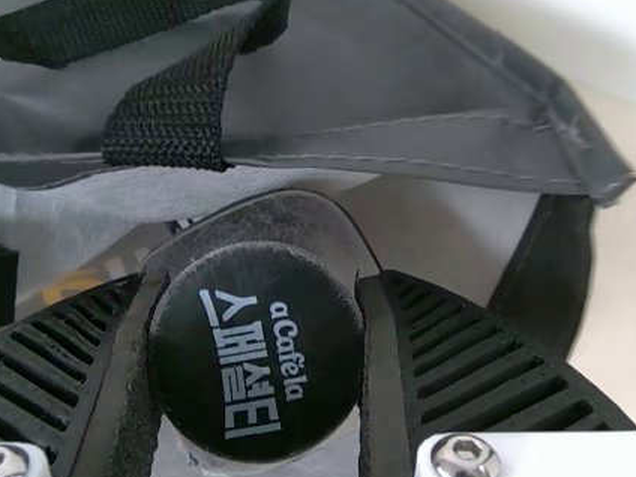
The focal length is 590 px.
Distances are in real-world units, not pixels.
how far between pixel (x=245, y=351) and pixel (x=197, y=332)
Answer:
Roughly 0.9 cm in a straight line.
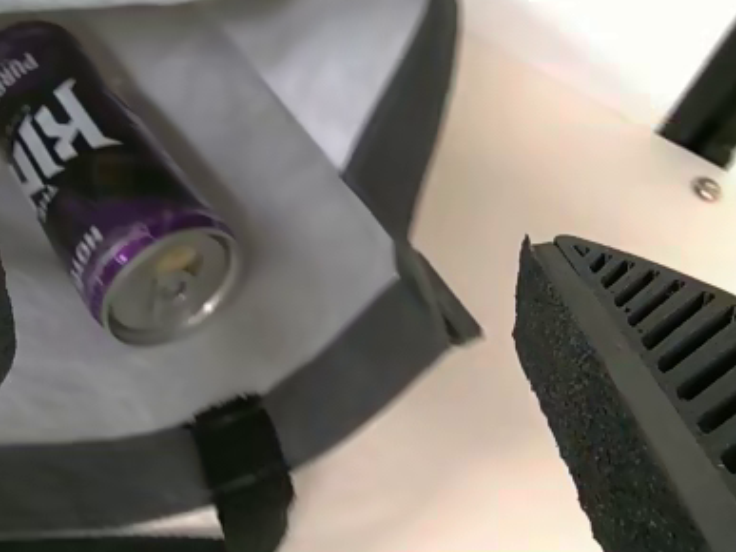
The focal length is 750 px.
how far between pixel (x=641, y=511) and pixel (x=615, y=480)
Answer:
Roughly 0.7 cm in a straight line.
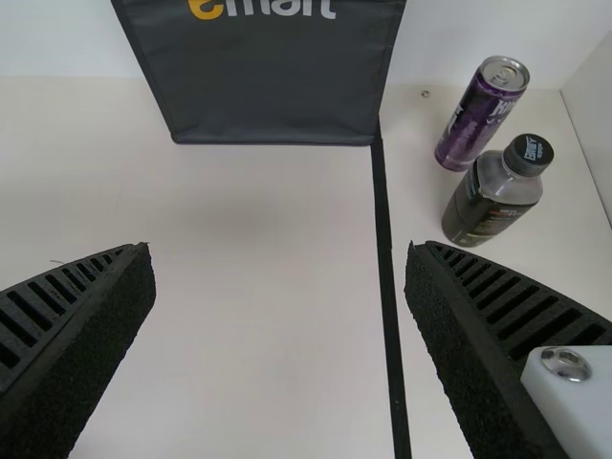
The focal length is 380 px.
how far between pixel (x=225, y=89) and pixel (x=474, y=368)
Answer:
Roughly 46.8 cm in a straight line.
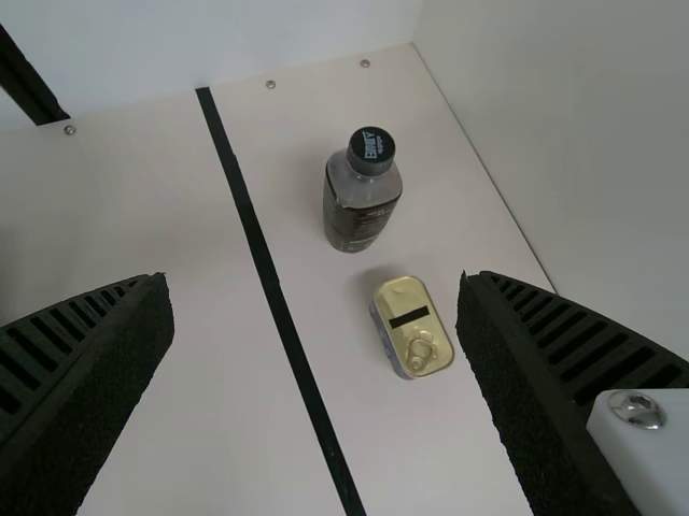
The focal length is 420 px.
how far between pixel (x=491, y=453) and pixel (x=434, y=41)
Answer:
Roughly 51.8 cm in a straight line.
